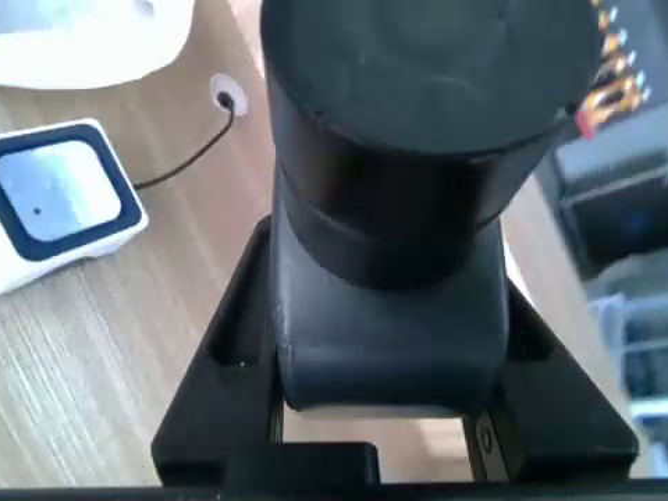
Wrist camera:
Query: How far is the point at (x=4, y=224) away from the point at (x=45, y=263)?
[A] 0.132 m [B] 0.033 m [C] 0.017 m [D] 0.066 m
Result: B
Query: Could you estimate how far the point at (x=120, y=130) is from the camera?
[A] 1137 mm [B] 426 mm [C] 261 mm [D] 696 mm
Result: B
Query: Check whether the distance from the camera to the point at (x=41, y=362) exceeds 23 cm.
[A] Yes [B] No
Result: A
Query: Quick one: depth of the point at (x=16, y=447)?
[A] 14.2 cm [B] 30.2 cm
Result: B
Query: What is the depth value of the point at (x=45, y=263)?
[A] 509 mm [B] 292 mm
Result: B
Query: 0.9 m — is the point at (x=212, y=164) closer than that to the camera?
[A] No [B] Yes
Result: B
